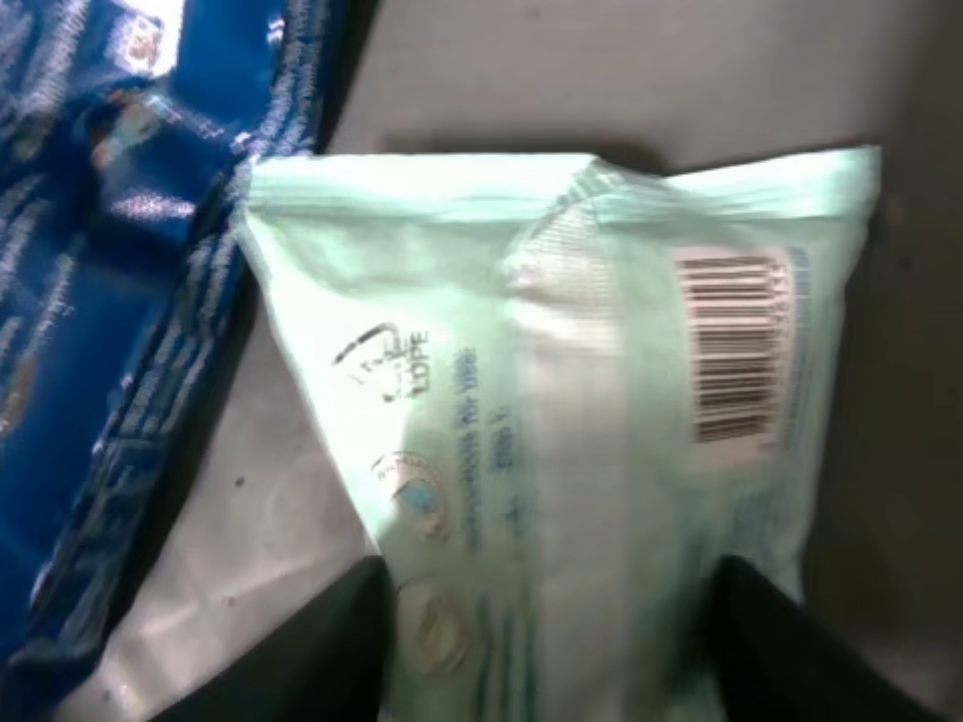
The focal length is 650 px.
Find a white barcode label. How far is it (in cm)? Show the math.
Pixel: (737, 281)
Endpoints: (732, 251), (752, 457)
Size in pixels = √((752 − 732)² + (457 − 251)²) = 207 px
True size ≈ 2.7 cm
Distance from the camera = focal length × true size ÷ size in pixels = 650 × 2.7 ÷ 207 = 8.5 cm
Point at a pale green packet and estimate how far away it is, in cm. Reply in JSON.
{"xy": [560, 317], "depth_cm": 8.1}
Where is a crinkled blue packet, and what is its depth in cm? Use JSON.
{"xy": [87, 111], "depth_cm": 9.2}
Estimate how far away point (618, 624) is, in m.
0.083
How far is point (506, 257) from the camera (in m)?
0.084
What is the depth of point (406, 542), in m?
0.083
